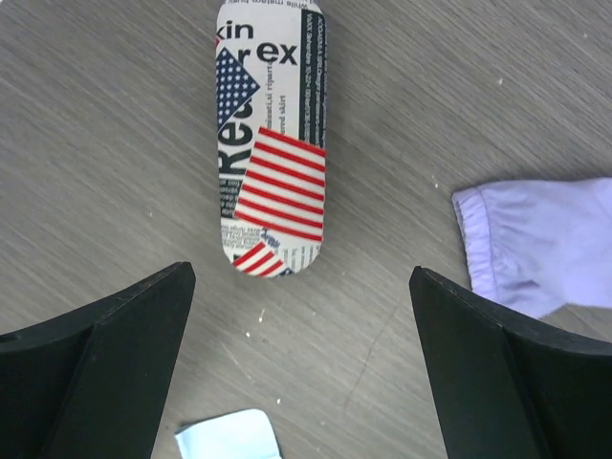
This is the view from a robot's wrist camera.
Give me the range from the camera to the surface at <391, 78>. Use inches.

About 8.9 inches.

The surface at <163, 288> and the surface at <207, 294>: which one is nearer to the camera?

The surface at <163, 288>.

What's the camera's distance to the surface at <204, 404> in inches?

About 10.6 inches.

How far from the camera would you say the surface at <201, 384> is in inches?

About 10.5 inches.

From the camera, how far is the surface at <156, 199> in inches?

About 9.6 inches.

What's the distance to the surface at <63, 124> from the camera position in inches?

About 9.3 inches.

